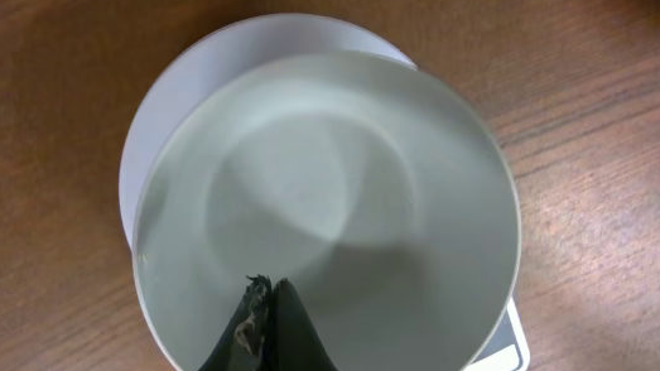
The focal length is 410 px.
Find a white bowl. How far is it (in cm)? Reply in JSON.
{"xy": [331, 183], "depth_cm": 17.0}
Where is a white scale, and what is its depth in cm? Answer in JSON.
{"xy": [266, 38], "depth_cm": 16.3}
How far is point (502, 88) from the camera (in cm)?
21.2
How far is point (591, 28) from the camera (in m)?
0.21
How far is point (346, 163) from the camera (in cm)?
16.9
